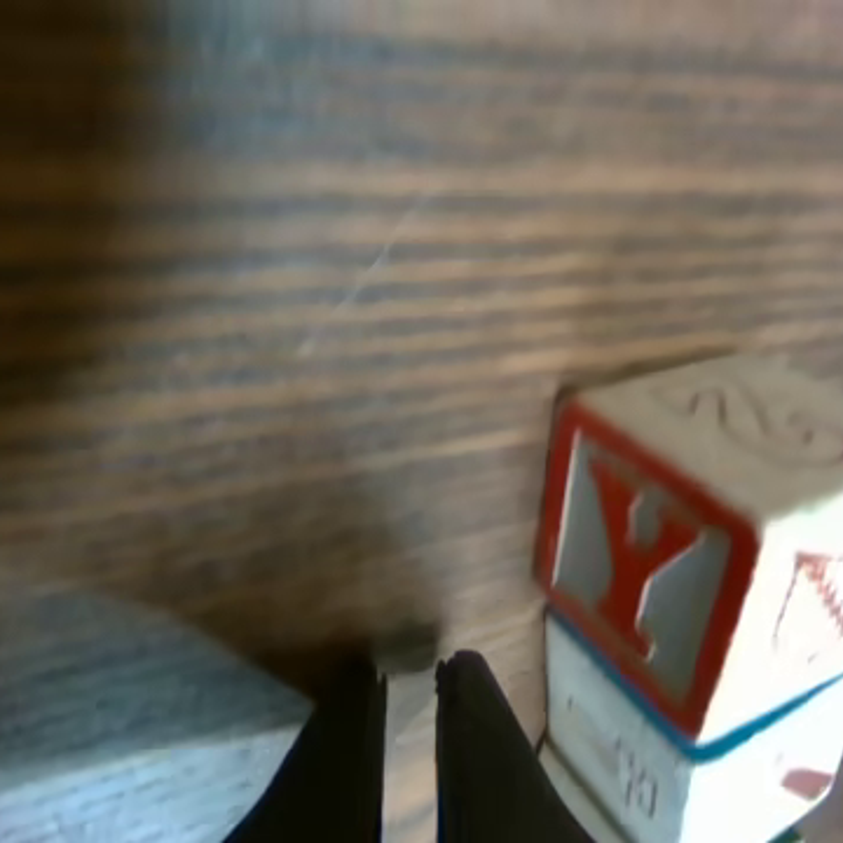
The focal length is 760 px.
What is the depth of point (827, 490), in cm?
7.2
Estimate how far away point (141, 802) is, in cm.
8.8
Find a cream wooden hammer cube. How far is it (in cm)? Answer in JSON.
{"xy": [748, 499], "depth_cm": 7.1}
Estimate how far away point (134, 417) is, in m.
0.066
